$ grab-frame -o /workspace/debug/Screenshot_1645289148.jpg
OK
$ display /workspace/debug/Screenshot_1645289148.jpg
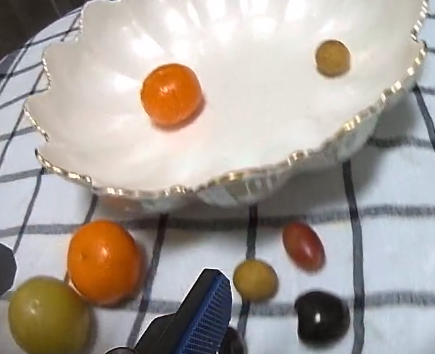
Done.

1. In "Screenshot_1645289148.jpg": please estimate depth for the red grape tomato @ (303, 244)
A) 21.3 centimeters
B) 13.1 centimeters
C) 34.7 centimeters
A) 21.3 centimeters
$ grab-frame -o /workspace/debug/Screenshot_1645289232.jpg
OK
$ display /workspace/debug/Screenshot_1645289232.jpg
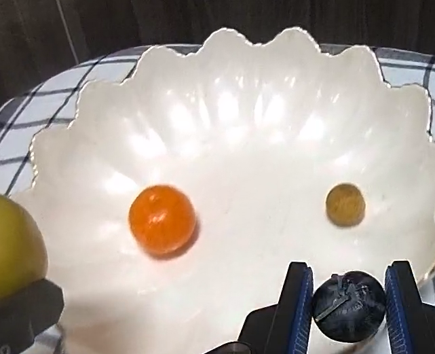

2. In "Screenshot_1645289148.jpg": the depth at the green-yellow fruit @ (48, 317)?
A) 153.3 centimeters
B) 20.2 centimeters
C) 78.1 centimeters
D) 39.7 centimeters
B) 20.2 centimeters
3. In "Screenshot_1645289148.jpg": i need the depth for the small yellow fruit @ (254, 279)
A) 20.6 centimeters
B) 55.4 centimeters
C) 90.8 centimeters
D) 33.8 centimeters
A) 20.6 centimeters
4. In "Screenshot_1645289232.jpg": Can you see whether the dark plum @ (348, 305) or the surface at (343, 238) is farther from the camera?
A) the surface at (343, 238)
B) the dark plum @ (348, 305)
A) the surface at (343, 238)
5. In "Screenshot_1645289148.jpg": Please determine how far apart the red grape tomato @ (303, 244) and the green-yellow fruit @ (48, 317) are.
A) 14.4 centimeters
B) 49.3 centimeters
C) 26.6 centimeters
A) 14.4 centimeters
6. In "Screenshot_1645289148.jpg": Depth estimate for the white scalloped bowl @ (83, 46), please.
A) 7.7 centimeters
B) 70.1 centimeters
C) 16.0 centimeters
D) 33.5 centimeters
D) 33.5 centimeters
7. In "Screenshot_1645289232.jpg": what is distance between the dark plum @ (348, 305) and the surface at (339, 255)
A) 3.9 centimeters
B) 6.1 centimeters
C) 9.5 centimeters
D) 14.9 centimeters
D) 14.9 centimeters
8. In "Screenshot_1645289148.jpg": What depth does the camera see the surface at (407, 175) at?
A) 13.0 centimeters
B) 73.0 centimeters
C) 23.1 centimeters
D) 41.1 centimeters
C) 23.1 centimeters
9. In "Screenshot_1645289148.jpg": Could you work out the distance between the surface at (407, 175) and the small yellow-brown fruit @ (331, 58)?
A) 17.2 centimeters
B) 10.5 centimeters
B) 10.5 centimeters
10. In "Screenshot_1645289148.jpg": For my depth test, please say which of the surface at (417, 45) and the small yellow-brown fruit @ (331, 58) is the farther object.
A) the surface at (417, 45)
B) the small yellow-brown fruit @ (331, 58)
B) the small yellow-brown fruit @ (331, 58)
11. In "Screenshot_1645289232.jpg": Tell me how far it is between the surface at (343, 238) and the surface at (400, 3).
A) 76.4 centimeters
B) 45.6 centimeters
B) 45.6 centimeters
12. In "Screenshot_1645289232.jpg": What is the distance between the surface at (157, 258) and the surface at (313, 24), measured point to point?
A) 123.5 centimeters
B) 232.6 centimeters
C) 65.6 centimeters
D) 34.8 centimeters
C) 65.6 centimeters
